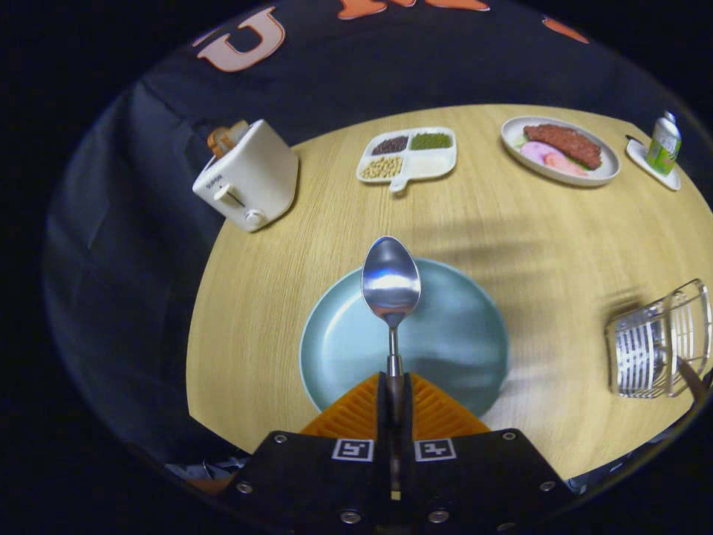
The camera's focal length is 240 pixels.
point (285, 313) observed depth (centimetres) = 32.9
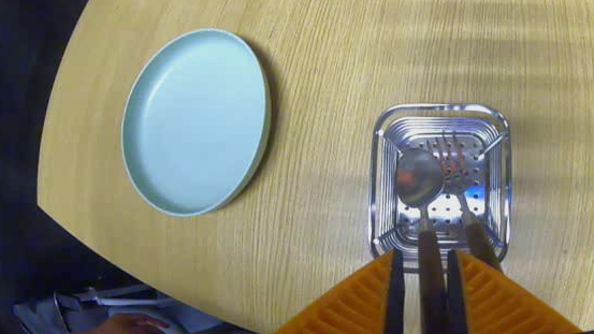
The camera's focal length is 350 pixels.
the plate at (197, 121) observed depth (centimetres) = 37.4
